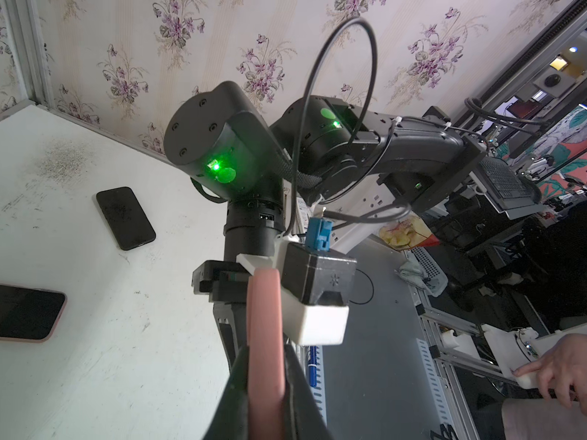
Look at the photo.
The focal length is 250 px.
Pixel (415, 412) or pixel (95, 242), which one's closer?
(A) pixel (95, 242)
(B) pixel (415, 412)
A
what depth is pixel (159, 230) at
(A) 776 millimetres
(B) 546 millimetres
B
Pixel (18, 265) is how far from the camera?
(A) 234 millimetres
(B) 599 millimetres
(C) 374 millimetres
C
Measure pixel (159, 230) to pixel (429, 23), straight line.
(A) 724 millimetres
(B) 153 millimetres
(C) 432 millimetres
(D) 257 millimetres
A
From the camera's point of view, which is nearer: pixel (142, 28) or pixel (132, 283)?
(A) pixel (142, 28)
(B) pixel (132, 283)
B
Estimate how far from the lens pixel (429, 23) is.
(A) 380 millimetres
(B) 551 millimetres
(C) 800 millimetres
B
